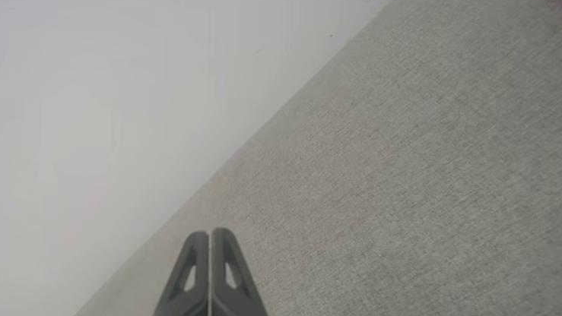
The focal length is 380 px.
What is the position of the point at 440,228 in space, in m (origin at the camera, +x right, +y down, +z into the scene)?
(0.077, 0.035, 0.202)

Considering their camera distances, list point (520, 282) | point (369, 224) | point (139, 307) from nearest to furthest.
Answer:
point (520, 282) → point (369, 224) → point (139, 307)

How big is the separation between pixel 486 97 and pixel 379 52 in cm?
12.8

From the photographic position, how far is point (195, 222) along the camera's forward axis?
39.8cm

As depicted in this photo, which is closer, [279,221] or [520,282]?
[520,282]

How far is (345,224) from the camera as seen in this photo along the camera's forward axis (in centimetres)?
24.3

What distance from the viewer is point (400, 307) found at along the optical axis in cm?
19.2

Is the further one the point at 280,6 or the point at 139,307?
the point at 280,6

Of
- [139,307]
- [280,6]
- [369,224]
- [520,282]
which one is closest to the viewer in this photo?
[520,282]

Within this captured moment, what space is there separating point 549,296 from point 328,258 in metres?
0.11

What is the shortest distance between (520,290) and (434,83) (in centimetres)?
14.2

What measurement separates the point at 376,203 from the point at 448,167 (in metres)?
0.04

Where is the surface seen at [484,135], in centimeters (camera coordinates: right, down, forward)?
(10.2, -1.1, 21.5)

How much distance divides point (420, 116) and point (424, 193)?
2.32 inches

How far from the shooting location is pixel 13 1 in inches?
16.05

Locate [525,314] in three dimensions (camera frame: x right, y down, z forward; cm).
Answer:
(9.3, 6.0, 15.9)

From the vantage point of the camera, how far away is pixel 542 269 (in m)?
0.16

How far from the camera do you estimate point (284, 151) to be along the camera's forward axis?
0.35m

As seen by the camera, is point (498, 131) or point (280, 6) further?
point (280, 6)

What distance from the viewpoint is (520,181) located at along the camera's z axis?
189 millimetres

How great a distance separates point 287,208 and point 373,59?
148mm

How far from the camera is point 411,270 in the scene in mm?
199

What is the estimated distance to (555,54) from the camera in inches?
8.48
